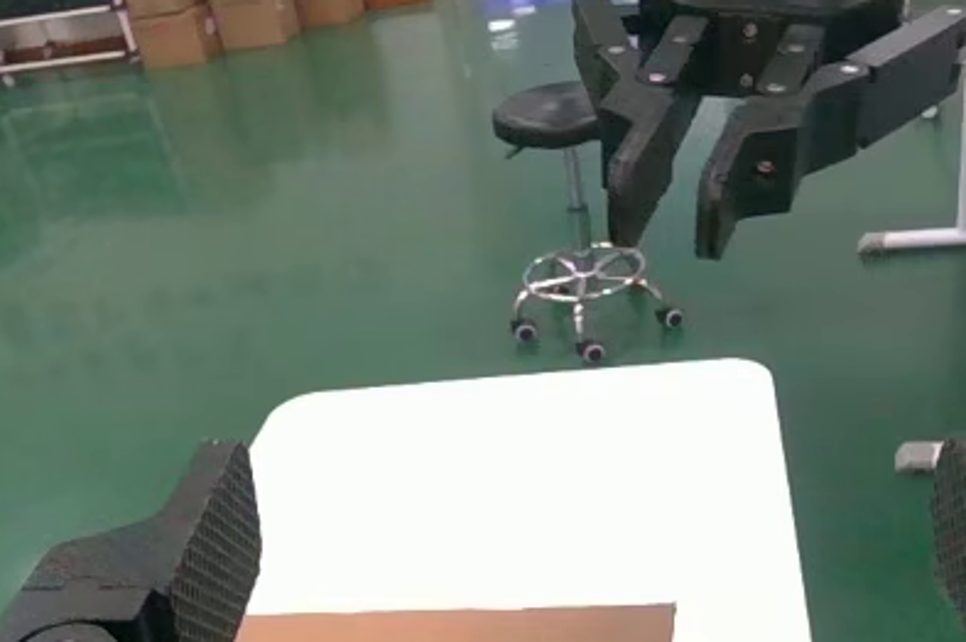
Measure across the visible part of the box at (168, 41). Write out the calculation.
True span ≈ 39.7 cm
Opposite edges: (139, 48), (216, 31)
Span in the image = √((216 − 139)² + (48 − 31)²) = 79 px
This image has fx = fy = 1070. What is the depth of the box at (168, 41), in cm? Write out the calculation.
Depth = focal length × true span ÷ span in the image = 1070 × 39.7 ÷ 79 = 537.7 cm
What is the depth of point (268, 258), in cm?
328.6
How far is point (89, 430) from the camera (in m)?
2.586
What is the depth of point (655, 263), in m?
2.884
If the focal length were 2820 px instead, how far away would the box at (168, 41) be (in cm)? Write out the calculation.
Depth = focal length × true span ÷ span in the image = 2820 × 39.7 ÷ 79 = 1417.1 cm
